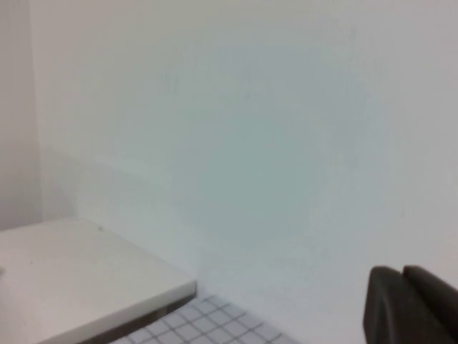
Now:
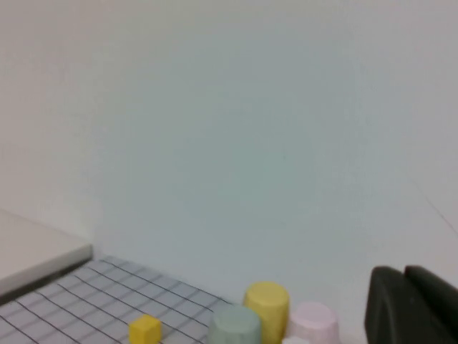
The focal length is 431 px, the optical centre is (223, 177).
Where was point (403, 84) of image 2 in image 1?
out of view
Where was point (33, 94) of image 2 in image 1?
[150, 136]
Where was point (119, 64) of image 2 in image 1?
[231, 112]
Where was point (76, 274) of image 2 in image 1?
[181, 312]
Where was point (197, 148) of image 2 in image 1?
[305, 200]
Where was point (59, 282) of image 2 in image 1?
[166, 320]
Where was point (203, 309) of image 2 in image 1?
out of view
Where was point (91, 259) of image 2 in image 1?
[196, 296]
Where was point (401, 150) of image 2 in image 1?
out of view
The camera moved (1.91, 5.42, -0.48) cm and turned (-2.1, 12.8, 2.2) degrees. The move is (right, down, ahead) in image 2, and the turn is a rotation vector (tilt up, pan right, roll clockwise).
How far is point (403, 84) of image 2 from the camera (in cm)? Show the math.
Same point in image 1: out of view, so can't triangulate
Depth ≈ 50.9 cm
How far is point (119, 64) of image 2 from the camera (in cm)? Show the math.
Same point in image 1: (231, 112)
Lens distortion: small
Corrected for the turn = (231, 112) rotated by (2.1, -12.8, -2.2) degrees = (130, 96)
Disparity in y = 96 − 64 = 32 px
Pixels from centre = 96 − 177 = -81 px
Depth = (focal length × move down − pixels from centre × move ahead) / disparity = (431 × 5.42 − (-81) × (-0.48)) / 32 = (2336.02 − 38.88) / 32 = 2297.14 / 32 = 71.8 cm
